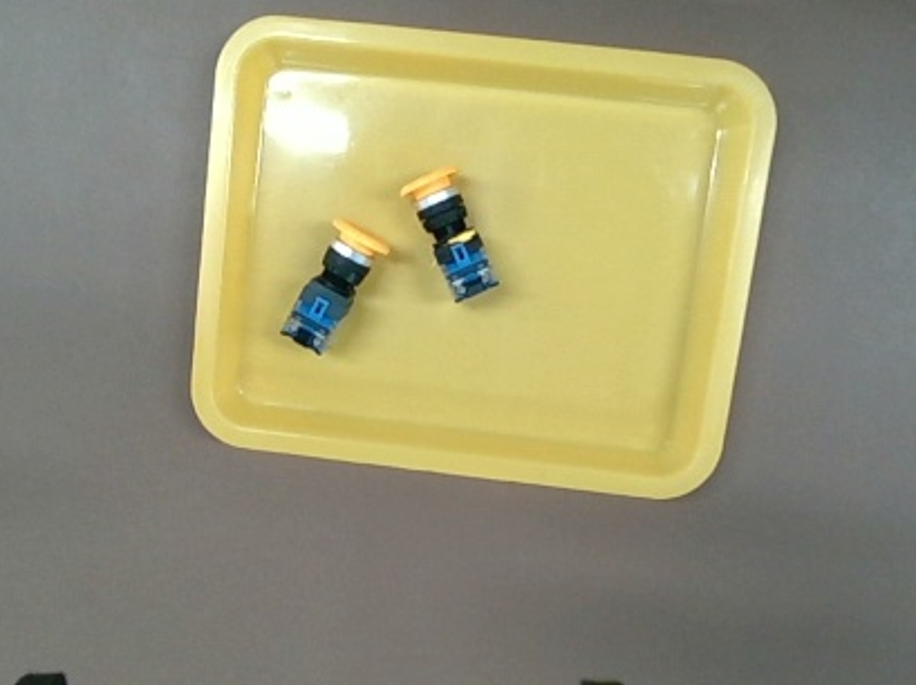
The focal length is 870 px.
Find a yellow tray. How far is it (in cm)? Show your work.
Pixel: (628, 249)
Endpoints: (203, 225), (750, 286)
Span in the image = √((750 − 203)² + (286 − 225)²) = 550 px
Physical span ≈ 33.7 cm
Depth = focal length × physical span ÷ span in the image = 870 × 33.7 ÷ 550 = 53.3 cm
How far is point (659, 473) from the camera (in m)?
0.546
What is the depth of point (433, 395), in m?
0.570
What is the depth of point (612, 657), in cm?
58.4
